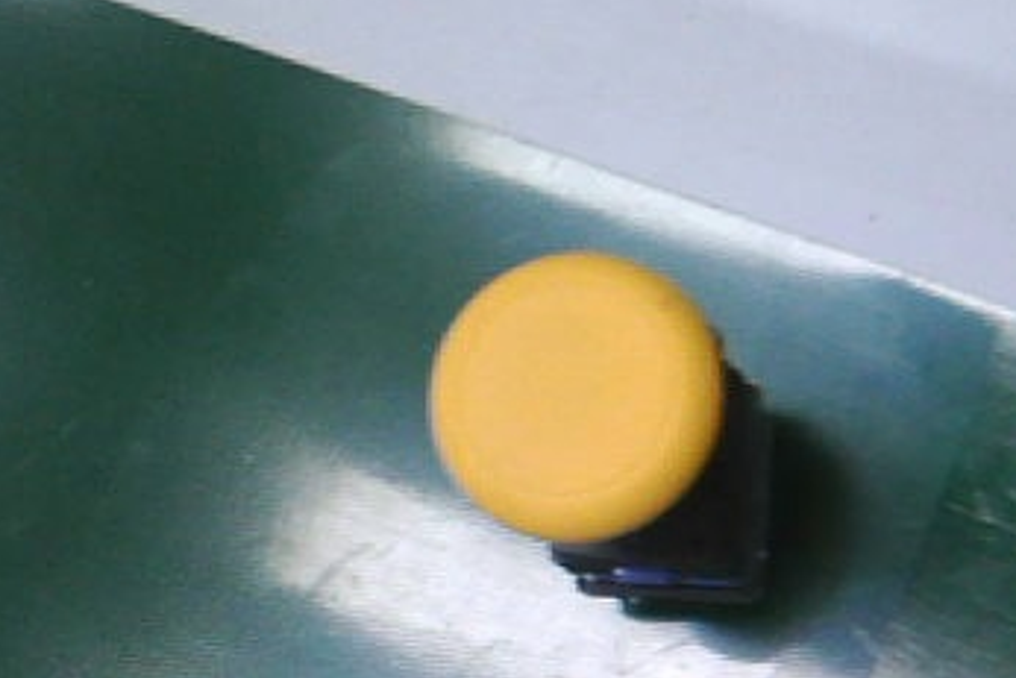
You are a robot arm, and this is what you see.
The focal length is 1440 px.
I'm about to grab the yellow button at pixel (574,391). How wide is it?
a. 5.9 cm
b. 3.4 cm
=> b.
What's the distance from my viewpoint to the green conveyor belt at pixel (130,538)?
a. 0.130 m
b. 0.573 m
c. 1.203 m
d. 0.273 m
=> d.
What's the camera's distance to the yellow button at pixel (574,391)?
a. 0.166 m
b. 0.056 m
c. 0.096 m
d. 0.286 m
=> a.
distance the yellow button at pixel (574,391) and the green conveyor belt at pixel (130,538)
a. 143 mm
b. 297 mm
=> a.
